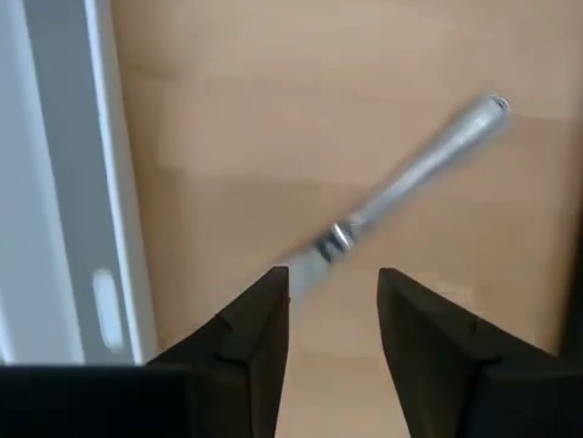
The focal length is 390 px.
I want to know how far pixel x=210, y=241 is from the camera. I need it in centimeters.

Looks like 22.0 cm.

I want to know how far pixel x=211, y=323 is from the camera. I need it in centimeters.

Looks like 7.2 cm.

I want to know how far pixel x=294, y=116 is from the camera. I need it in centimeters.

Looks like 21.2 cm.

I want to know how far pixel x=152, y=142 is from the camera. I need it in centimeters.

Looks like 21.3 cm.

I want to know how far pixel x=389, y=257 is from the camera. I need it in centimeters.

Looks like 22.2 cm.

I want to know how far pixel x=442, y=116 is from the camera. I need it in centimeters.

Looks like 21.3 cm.

